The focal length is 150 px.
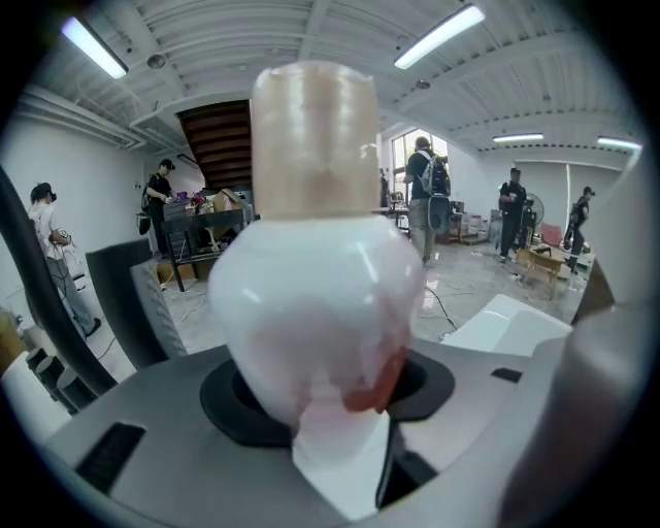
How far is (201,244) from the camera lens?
1.893 meters

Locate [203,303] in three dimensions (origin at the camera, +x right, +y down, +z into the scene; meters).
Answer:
(-1.277, 0.434, 1.292)

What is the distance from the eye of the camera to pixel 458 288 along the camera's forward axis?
1368mm

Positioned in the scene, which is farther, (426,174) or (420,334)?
(426,174)

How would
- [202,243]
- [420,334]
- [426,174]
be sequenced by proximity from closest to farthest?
[420,334], [426,174], [202,243]

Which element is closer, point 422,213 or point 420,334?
point 420,334

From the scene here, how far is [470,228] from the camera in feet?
12.100

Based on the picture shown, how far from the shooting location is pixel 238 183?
125.39 inches

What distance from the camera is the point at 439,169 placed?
144.0 cm

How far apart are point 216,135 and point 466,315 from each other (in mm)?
4274

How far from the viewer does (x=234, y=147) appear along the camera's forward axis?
7.808 feet

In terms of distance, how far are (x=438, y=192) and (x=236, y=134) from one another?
3404mm

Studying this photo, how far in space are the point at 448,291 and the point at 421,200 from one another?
1.123m

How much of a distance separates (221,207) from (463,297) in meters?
2.863

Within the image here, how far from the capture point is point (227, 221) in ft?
4.852

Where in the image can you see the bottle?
(316,300)

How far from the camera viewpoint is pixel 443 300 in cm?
121.1

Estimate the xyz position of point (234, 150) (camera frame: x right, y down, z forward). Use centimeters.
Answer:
(-192.9, -225.8, 246.1)
